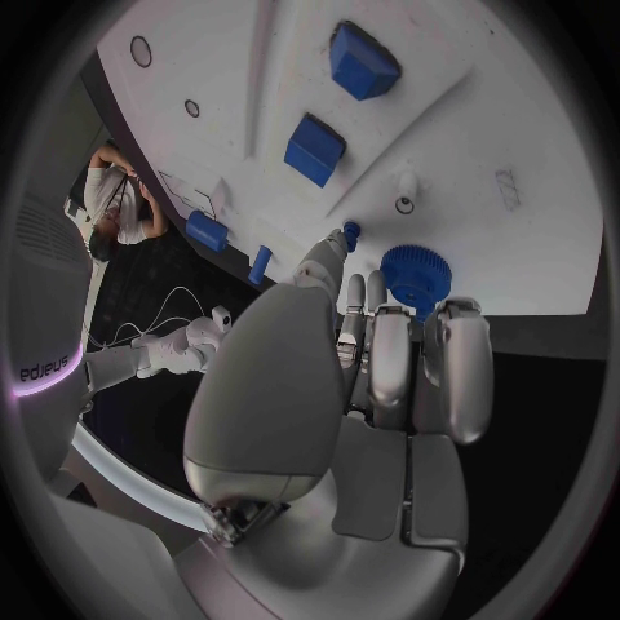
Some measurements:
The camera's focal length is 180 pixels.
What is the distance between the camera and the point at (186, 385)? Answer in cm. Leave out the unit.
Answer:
94.1
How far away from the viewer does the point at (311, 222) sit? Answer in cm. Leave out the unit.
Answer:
14.1
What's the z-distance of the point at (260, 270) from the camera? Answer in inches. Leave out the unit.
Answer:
7.8
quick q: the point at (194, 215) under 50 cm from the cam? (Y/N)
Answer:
Y.
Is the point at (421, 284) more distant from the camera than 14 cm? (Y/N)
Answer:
N.
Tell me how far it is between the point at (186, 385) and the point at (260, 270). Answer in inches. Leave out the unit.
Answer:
44.9
